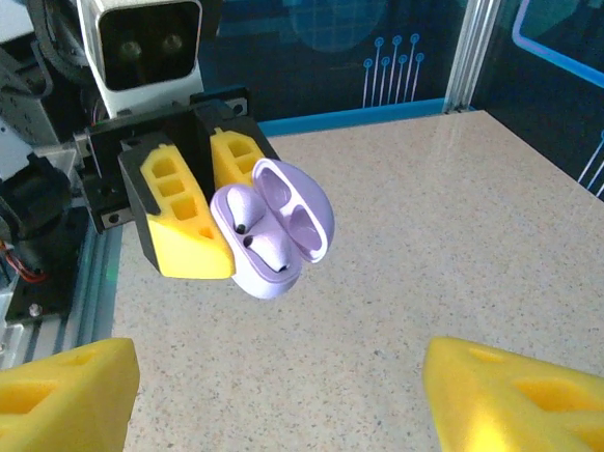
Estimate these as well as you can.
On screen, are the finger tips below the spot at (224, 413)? No.
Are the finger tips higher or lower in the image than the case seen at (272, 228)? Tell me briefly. In the image, the finger tips appear lower than the case seen at (272, 228).
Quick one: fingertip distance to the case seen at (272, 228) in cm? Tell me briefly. 7.2 centimeters, roughly.
